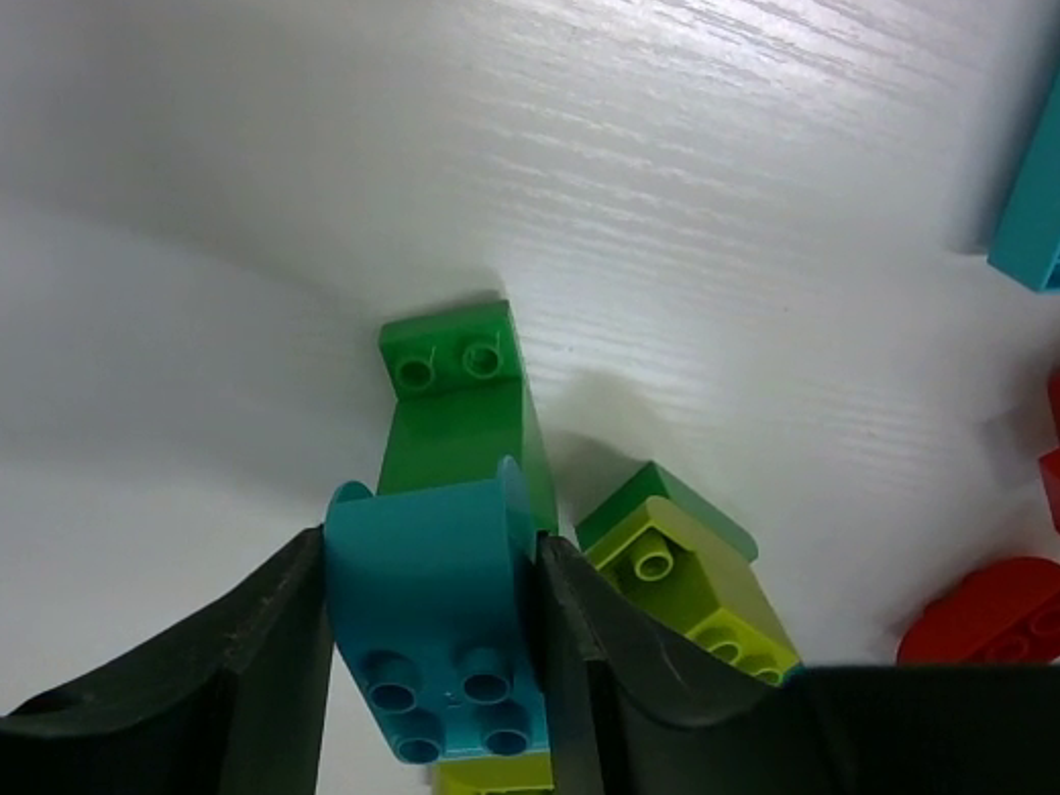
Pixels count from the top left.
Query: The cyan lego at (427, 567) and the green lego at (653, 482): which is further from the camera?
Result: the green lego
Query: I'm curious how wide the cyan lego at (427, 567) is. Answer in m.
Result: 0.031 metres
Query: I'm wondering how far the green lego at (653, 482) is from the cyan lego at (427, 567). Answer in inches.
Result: 4.3 inches
